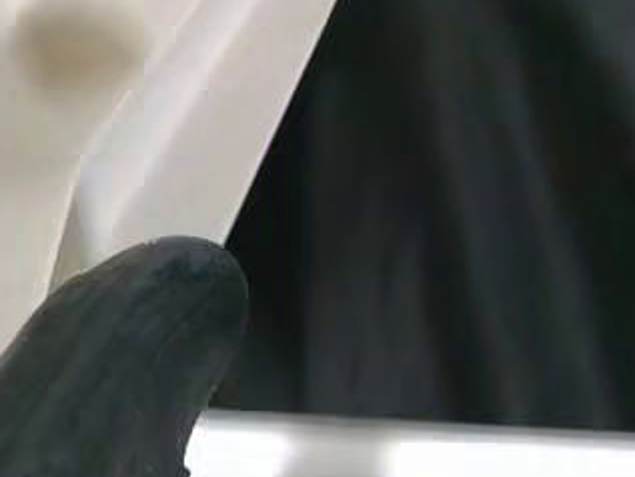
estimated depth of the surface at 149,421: 8 cm
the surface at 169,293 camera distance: 8 cm
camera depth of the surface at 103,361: 7 cm
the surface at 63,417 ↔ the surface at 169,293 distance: 2 cm
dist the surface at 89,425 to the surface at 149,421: 1 cm
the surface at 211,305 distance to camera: 9 cm
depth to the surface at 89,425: 7 cm
